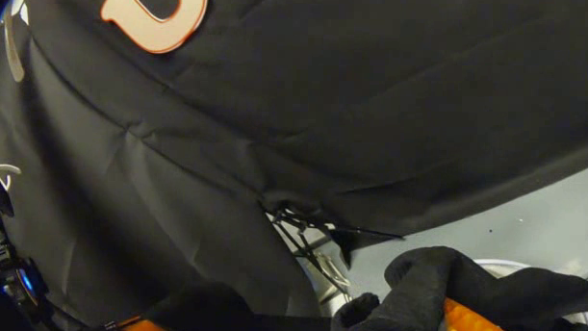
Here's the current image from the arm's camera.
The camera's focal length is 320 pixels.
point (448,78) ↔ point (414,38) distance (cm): 15
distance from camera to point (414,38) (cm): 59
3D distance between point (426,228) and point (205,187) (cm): 83
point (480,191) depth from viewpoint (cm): 90
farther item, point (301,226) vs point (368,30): point (301,226)
